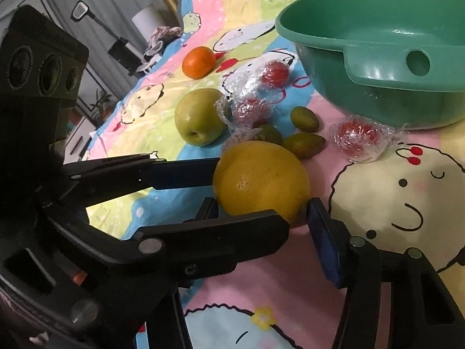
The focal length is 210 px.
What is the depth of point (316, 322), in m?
0.076
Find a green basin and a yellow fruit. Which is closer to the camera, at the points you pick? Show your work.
Green basin: at (396, 53), depth ~ 7.1 cm
Yellow fruit: at (258, 176), depth ~ 10.6 cm
Depths: 7.1 < 10.6
Closer to the camera: green basin
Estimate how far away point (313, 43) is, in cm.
10.0
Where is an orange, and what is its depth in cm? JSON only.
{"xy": [200, 61], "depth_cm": 32.4}
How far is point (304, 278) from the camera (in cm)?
9.6
